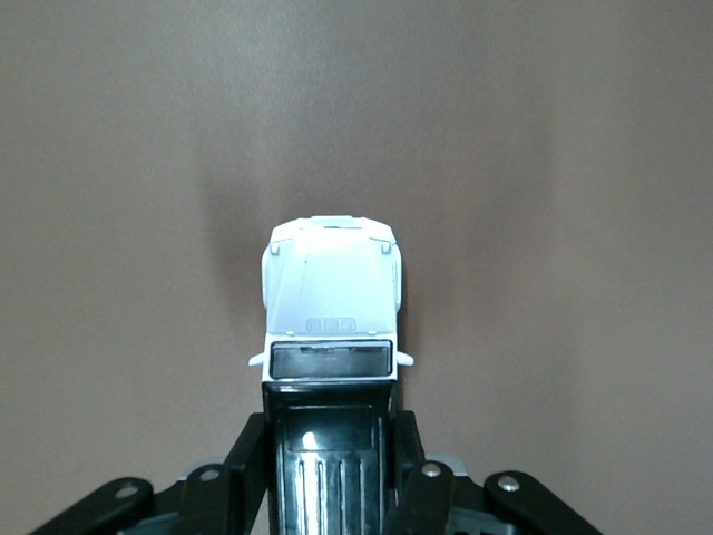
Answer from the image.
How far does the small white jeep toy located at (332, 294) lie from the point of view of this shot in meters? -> 0.155 meters.
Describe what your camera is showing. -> A white toy vehicle with a black roof sits between two black gripper fingers, against a plain greyish-brown surface.
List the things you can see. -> A toy vehicle, black gripper fingers, and a plain greyish-brown surface.
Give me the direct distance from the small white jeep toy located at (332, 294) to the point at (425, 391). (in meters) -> 0.067 meters.
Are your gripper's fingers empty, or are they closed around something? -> They are closed around something.
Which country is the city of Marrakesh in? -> Marrakesh is in Morocco.
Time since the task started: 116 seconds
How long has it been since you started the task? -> It has been 116 seconds since the task started.
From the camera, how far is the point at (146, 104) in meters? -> 0.169 meters.
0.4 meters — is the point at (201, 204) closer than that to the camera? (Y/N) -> Y.
